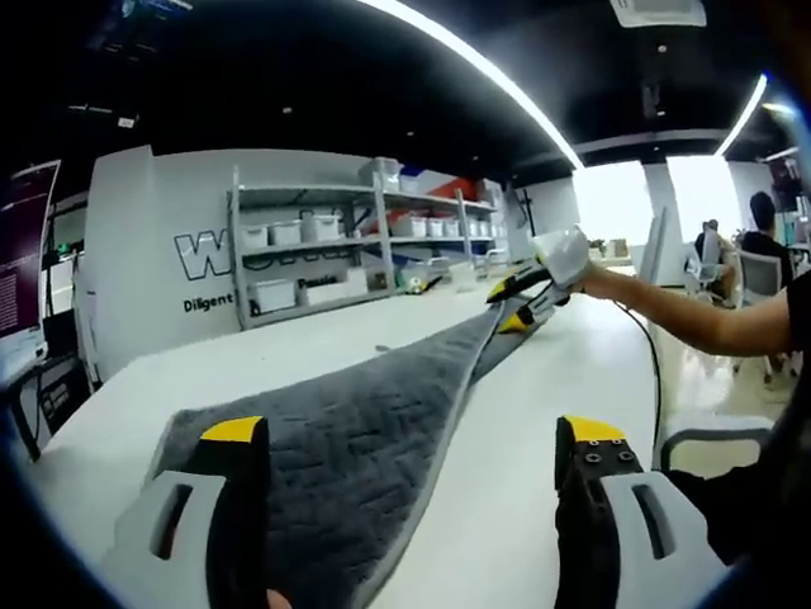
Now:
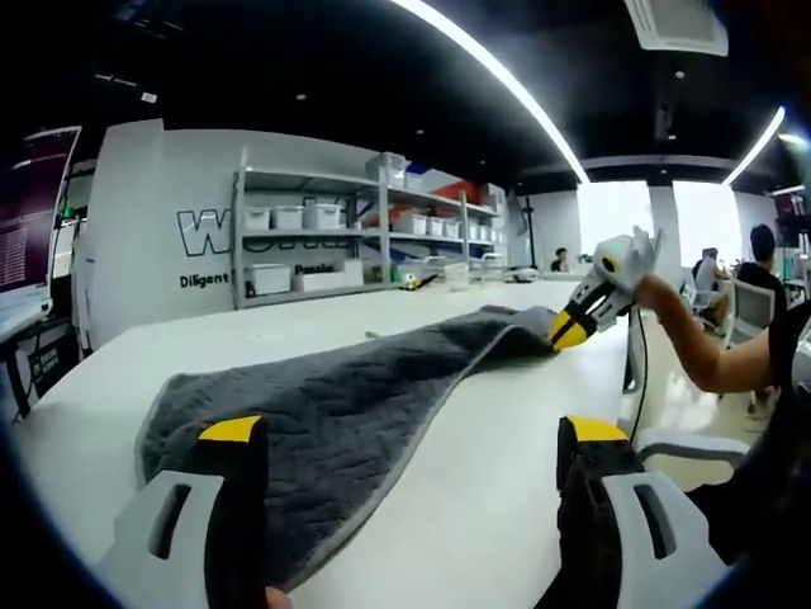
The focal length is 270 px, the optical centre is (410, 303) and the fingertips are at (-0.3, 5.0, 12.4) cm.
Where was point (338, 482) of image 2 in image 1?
[364, 518]
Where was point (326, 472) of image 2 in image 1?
[348, 508]
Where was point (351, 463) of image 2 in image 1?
[374, 495]
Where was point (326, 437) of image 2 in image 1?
[342, 468]
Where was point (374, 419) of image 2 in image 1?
[390, 442]
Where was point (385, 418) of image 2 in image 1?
[402, 439]
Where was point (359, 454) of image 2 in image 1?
[380, 484]
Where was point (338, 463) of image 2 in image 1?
[360, 496]
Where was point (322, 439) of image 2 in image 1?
[338, 471]
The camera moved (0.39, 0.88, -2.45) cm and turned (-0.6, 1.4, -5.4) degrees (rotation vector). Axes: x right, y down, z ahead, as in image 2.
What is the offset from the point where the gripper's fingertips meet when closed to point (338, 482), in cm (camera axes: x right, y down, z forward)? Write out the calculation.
Same point in image 1: (364, 518)
Lens distortion: too large to triangulate
Depth by eye: about 12.5 cm
Right of the camera: about -4.1 cm
Down from the camera: about 10.2 cm
Offset = (right, down, depth) - fingertips = (-4.1, 10.2, 12.5) - (-0.3, 5.0, 12.4) = (-3.8, 5.2, 0.1) cm
Between the fingers? no
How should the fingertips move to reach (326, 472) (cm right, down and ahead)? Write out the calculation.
Same point in image 1: (348, 508)
Lens distortion: too large to triangulate
Depth by eye: about 13.2 cm
Right of the camera: about -5.0 cm
Down from the camera: about 10.1 cm
Offset = (right, down, depth) - fingertips = (-5.0, 10.1, 13.2) - (-0.3, 5.0, 12.4) = (-4.7, 5.1, 0.8) cm
Between the fingers? no
